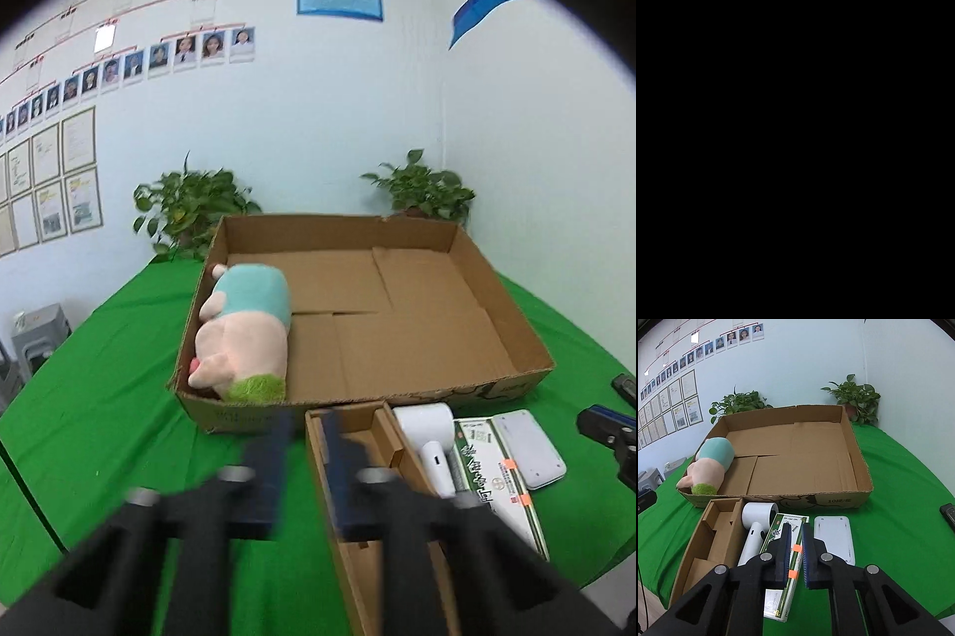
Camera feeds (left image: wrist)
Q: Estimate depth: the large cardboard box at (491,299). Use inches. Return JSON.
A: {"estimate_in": 15.5}
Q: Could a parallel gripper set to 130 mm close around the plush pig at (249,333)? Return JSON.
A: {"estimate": true}
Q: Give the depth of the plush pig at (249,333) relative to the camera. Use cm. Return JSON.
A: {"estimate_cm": 26.9}
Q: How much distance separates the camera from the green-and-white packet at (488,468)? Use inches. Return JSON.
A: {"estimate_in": 7.9}
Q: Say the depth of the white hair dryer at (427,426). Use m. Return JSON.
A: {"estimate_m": 0.230}
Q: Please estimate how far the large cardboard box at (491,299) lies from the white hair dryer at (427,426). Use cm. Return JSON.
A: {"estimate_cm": 27.5}
